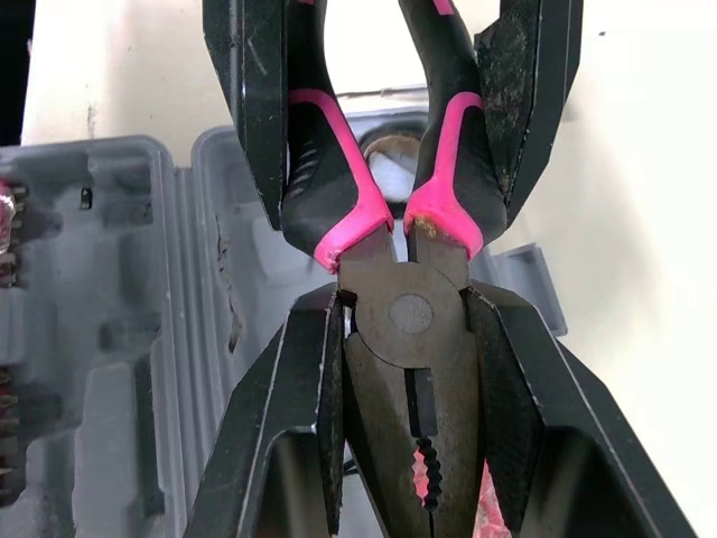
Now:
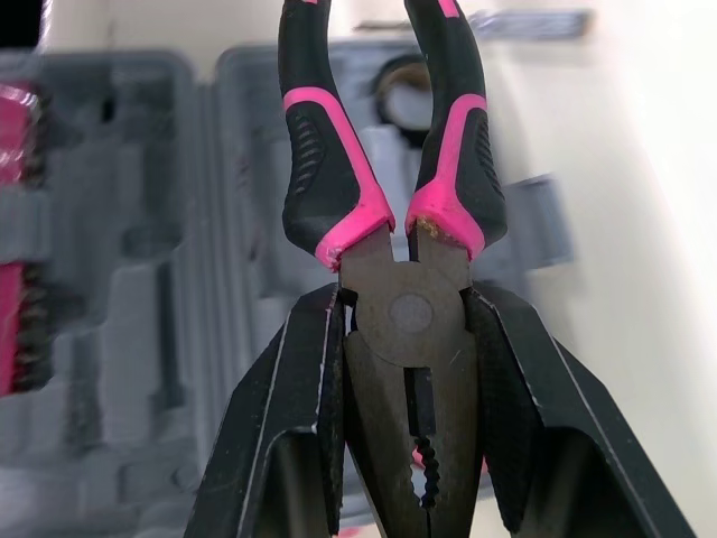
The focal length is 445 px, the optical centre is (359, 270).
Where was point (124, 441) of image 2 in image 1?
out of view
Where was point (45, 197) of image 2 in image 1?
[19, 295]
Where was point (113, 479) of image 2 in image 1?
out of view
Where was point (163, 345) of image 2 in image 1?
[140, 447]
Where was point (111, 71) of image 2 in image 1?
[88, 158]
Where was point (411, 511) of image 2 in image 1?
on the gripper
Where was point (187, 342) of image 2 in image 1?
[166, 442]
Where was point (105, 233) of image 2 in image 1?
[82, 328]
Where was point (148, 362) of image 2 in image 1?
[125, 467]
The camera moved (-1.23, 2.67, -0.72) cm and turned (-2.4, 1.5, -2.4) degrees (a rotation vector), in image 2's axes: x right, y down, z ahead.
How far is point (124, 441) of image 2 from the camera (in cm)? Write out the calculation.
In image 1: out of view, so can't triangulate
Depth by eye ≈ 16.4 cm
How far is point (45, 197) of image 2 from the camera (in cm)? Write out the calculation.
In image 1: (19, 295)
Lens distortion: small
Corrected for the turn = (19, 295) rotated by (2.4, -1.5, 2.4) degrees = (0, 262)
Parallax in y = 262 - 197 = 65 px
Pixels from centre = 262 - 270 = -8 px
Depth = (focal length * move down - pixels from centre * move ahead) / parallax = (445 * 2.67 - (-8) * (-0.72)) / 65 = (1188.15 - 5.76) / 65 = 1182.39 / 65 = 18.2 cm
